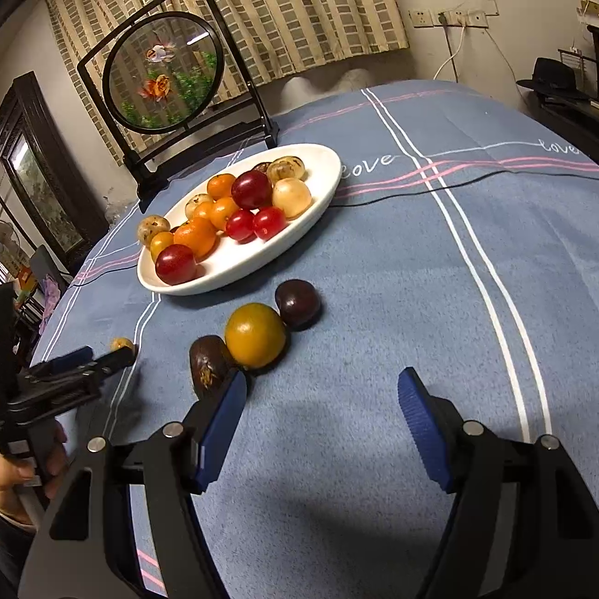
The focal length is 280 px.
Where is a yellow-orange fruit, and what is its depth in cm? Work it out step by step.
Position in the image: (255, 335)
Endpoints: (240, 306), (270, 363)
Size in pixels = sqrt((270 - 240)**2 + (363 - 306)**2) = 64 px
Actual size ~ 3.9 cm
Depth = focal length * actual size / size in pixels = 280 * 3.9 / 64 = 17.1 cm
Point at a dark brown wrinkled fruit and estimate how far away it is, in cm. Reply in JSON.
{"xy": [208, 368], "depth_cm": 14.2}
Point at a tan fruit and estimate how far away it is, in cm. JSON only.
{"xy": [122, 343], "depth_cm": 21.9}
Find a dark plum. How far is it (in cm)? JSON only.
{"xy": [297, 303], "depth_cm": 17.6}
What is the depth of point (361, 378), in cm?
15.2
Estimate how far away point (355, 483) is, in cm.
11.5
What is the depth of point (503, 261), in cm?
16.3
